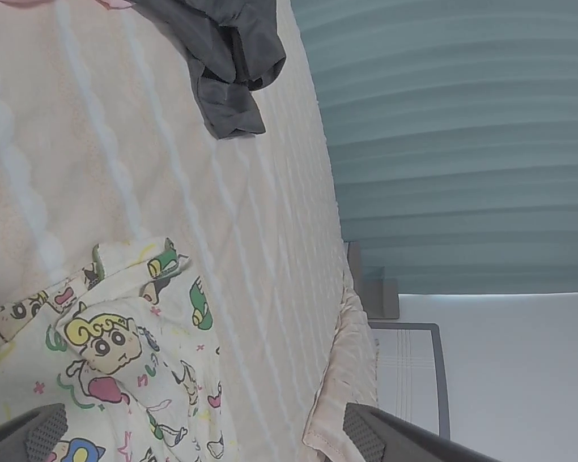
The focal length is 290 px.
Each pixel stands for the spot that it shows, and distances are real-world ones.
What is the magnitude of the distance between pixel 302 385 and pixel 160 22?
2.315 feet

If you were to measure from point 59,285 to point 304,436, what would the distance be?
29.12 inches

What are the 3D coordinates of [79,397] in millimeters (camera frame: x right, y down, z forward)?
(-124, 102, 130)

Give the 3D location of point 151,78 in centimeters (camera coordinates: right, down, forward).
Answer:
(-12.2, -15.1, 24.7)

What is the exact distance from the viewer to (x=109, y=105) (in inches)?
7.65

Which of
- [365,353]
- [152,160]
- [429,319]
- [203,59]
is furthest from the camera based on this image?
[429,319]

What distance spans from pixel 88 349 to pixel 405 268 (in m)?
1.84

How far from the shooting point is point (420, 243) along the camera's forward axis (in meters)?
1.68

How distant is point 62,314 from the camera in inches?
5.24

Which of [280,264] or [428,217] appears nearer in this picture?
[280,264]

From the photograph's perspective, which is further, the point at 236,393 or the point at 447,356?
the point at 447,356

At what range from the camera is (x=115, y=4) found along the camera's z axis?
20.3cm

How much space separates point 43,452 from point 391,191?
5.490ft

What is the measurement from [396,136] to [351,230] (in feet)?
1.89

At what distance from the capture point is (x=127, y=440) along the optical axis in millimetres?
154

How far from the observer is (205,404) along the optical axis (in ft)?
0.81

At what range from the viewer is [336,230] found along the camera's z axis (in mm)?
1226

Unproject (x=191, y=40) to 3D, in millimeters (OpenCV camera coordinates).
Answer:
(-94, -214, 286)

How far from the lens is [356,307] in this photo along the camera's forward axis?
1155 millimetres

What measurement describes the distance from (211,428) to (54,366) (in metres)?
0.19

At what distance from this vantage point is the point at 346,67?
4.462ft

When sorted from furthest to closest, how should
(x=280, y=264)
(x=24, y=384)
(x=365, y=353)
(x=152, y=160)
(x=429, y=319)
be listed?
(x=429, y=319)
(x=365, y=353)
(x=280, y=264)
(x=152, y=160)
(x=24, y=384)

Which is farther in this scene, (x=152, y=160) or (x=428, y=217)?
(x=428, y=217)
